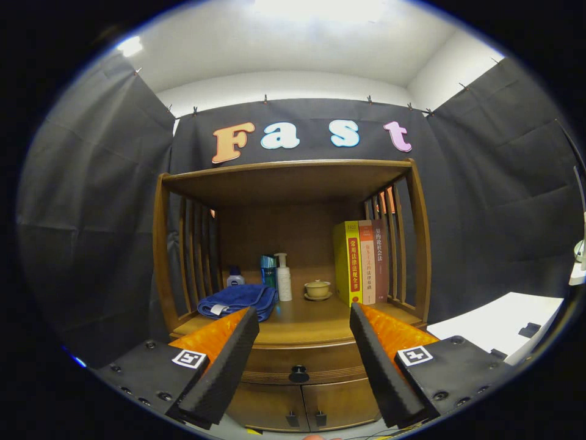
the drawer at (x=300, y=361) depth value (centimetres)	31.3
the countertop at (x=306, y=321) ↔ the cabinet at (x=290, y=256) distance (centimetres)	30.3
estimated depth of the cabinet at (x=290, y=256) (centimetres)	70.6
